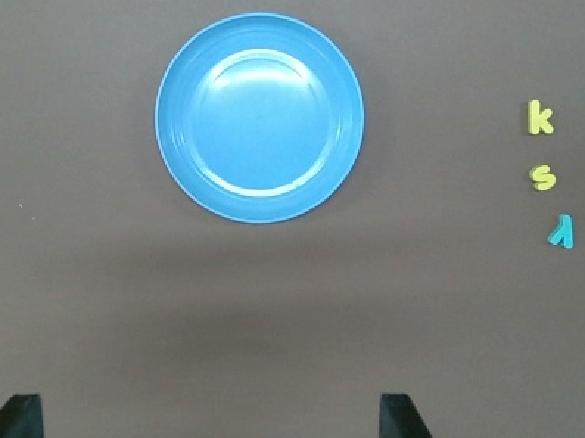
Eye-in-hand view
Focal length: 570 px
[INFO] required lateral move for the blue plate seen at <260, 117>: right
[INFO] the blue plate seen at <260, 117> vertical misalignment, end effector frame (inches; use signs: + is up): 3.9
[INFO] approach-axis distance from the fingertips to the blue plate seen at <260, 117> (inches): 15.8
